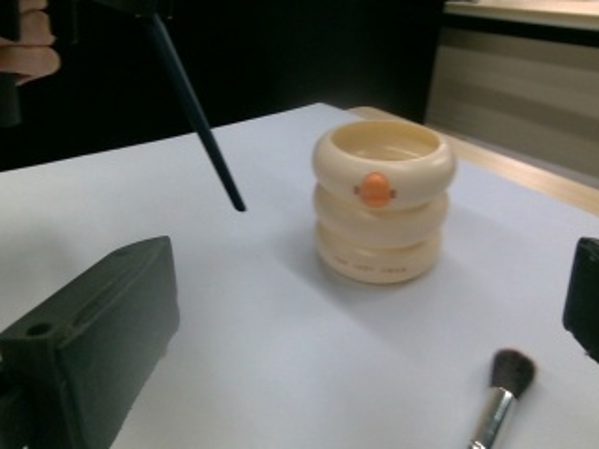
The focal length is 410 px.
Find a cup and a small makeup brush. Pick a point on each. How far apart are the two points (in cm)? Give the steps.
Cup: at (384, 199), depth ≈ 25.3 cm
Small makeup brush: at (502, 393), depth ≈ 21.6 cm
Gap in the image plane ≈ 12.2 cm
Depth gap = 25.3 - 21.6 = 3.7 cm
Distance = sqrt(gap in the image plane^2 + depth gap^2) = sqrt(12.2^2 + 3.7^2) = 12.7 cm
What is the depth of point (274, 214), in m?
0.390
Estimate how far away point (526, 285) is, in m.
0.306
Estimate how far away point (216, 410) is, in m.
0.220
